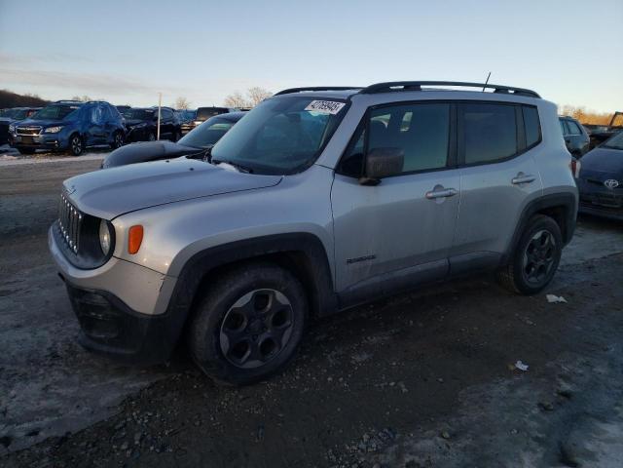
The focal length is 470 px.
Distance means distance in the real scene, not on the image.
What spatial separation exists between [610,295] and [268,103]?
386 centimetres

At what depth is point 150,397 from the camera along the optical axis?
9.24 ft

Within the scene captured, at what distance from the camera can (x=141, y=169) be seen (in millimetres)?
3320

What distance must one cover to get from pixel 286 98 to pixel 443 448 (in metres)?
2.82

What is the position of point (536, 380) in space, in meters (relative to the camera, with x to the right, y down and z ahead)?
(1.52, 0.99, 3.16)

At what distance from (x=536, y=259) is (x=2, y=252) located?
5.75 m

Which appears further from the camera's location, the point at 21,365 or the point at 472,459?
the point at 21,365

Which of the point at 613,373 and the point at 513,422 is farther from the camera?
the point at 613,373

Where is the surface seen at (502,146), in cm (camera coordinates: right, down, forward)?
(167, -76, 408)

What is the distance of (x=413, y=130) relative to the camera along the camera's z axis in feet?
11.5

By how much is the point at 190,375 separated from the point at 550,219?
3.57m

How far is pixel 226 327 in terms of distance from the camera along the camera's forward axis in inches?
110

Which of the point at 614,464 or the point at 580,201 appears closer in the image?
the point at 614,464

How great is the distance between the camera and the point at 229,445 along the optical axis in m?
2.47

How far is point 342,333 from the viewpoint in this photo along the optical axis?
3.70 m

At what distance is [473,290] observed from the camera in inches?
187

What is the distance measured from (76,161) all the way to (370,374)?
14151 millimetres

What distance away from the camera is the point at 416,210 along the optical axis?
3375mm

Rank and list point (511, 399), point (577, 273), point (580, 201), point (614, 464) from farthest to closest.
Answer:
point (580, 201), point (577, 273), point (511, 399), point (614, 464)

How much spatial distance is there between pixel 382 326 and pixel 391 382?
807mm

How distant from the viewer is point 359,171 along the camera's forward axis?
3.17m

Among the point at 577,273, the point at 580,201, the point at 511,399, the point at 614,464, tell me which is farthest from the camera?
the point at 580,201

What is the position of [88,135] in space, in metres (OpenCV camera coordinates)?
(-7.98, -3.53, 16.69)
